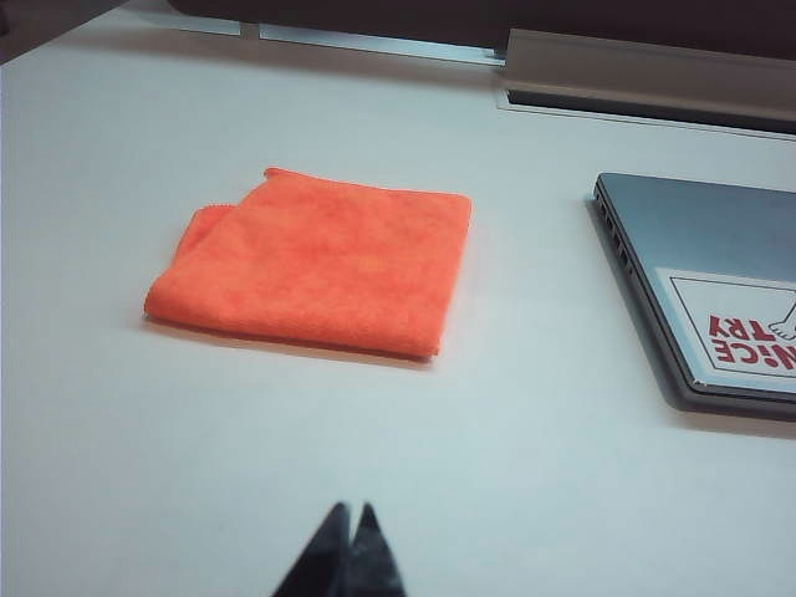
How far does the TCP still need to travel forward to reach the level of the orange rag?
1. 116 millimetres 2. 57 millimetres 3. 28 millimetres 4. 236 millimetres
4. 236 millimetres
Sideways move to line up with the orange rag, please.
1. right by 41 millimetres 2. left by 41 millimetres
2. left by 41 millimetres
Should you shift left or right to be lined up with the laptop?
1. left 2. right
2. right
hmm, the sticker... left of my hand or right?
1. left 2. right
2. right
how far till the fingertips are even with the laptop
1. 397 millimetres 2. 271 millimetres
2. 271 millimetres
